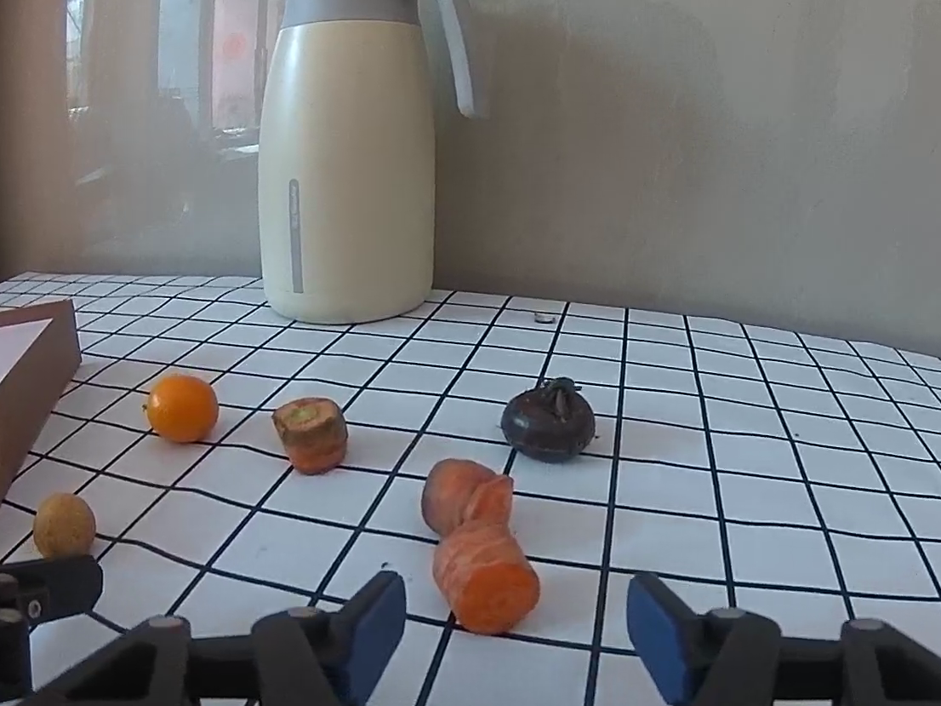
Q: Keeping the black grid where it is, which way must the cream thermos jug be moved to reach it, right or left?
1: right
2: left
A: 1
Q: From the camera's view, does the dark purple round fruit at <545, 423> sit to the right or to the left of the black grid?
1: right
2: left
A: 2
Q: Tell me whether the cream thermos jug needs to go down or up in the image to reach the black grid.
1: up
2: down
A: 2
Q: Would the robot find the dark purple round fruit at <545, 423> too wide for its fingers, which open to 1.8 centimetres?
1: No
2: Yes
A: 2
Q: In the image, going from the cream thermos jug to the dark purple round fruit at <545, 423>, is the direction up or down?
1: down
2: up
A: 1
